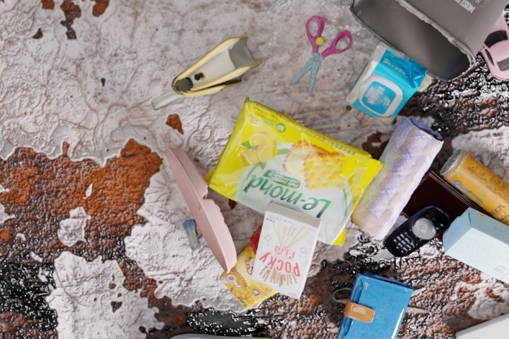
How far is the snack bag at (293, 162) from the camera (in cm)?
102.9
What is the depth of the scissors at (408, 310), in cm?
118.6
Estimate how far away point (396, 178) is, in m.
1.035
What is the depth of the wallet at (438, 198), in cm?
111.7
